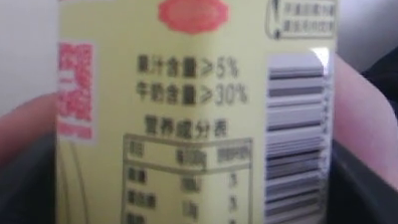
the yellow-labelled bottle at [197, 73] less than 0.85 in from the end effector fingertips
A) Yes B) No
B
